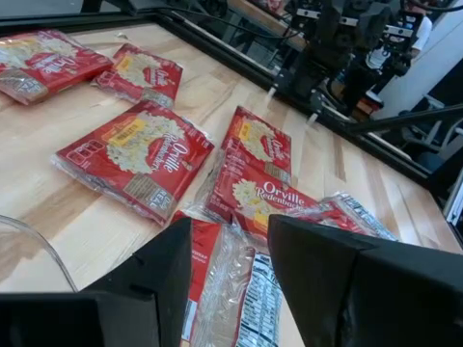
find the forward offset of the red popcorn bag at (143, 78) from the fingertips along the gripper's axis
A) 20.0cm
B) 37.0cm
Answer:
B) 37.0cm
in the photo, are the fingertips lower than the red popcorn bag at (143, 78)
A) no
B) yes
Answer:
B) yes
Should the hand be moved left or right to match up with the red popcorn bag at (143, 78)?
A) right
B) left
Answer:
B) left
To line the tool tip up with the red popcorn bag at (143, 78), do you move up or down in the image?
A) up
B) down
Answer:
A) up
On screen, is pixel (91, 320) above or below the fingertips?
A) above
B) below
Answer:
B) below
